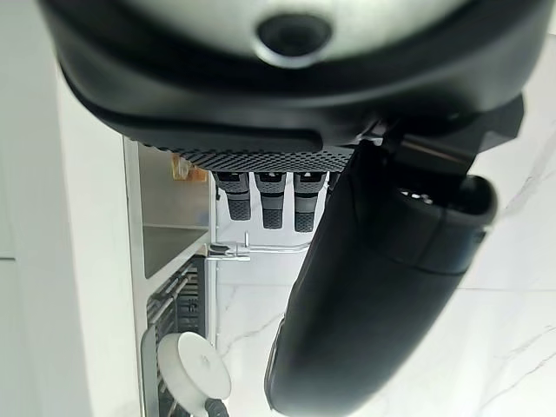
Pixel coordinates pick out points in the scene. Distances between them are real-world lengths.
Give me the direct distance from point (534,347) to point (82,154). A rough figure will do.
1.19m
Checking: how far is point (26,157) from my camera right now? A rough figure will do.
0.15m
What's the 3D distance point (89,172) to point (26,157)? A rough figure will do.
0.03m
Not the pixel distance, the real one: how far is point (519,393) from point (317,373)? A rough figure will do.
1.20m
What is the depth value of point (82,154)? A rough figure will do.
0.16m
